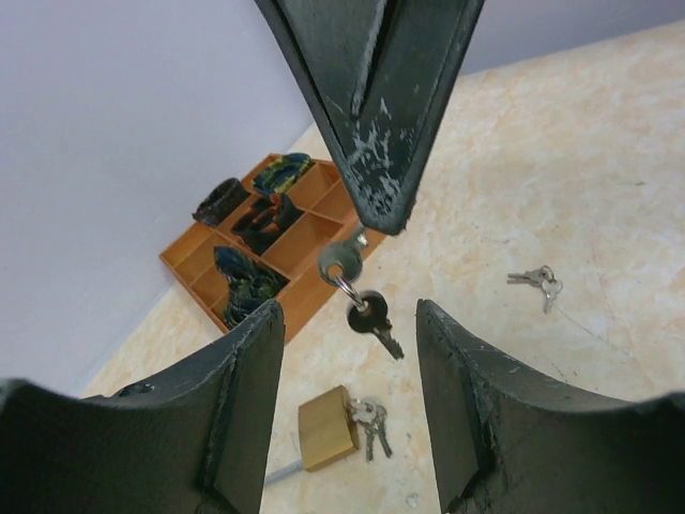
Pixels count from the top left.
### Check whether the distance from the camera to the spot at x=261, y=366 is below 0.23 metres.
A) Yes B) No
A)

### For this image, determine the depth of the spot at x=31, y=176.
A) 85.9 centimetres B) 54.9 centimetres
B)

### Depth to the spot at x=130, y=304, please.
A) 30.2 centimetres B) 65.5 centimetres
B)

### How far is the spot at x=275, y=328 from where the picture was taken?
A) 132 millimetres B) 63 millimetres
A)

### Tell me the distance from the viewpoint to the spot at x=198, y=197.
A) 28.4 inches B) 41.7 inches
A)

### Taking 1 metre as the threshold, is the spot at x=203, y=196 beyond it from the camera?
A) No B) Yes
A)

